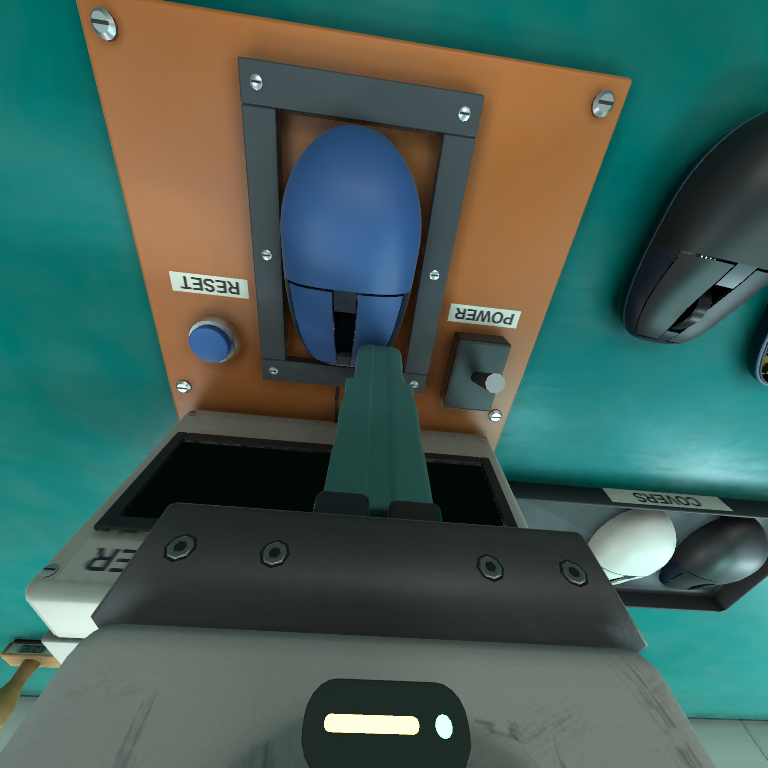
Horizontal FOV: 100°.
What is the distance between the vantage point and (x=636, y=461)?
0.25 m

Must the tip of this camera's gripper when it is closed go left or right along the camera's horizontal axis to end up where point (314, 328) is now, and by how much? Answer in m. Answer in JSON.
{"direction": "left", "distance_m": 0.031}

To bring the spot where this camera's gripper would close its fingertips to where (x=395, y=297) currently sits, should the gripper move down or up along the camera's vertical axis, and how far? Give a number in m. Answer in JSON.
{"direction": "up", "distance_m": 0.027}

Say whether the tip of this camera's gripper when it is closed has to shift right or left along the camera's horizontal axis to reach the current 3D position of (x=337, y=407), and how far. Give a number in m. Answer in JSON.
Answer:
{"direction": "left", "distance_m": 0.027}

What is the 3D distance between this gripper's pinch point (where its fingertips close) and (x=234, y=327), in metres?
0.08

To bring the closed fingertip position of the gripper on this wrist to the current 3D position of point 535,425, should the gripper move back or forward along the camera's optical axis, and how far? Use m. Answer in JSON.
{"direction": "forward", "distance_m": 0.062}

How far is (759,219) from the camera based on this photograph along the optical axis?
134 mm

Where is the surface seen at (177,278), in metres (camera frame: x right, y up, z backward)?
(-0.109, 0.056, -0.168)

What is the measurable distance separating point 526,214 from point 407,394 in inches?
4.32

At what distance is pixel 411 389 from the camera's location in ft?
0.42

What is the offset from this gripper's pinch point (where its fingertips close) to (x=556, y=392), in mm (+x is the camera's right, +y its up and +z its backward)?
(120, -18, -49)

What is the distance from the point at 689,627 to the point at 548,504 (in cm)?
31.1

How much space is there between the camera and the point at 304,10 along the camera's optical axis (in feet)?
0.42

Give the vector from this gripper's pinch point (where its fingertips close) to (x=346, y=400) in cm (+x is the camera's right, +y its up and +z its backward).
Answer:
(-1.1, -1.8, 5.3)

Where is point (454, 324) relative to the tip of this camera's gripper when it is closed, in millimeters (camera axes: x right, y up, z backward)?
(43, 22, -14)

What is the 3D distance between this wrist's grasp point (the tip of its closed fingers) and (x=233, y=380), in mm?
96

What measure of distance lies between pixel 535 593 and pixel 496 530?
0.039 ft

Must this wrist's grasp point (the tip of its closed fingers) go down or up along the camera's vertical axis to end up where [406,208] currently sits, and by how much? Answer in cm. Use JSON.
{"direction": "up", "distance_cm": 5.8}

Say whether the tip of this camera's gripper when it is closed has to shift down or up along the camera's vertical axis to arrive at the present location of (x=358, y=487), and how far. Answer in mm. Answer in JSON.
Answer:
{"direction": "down", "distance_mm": 38}

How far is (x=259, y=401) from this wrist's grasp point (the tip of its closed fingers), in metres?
0.09
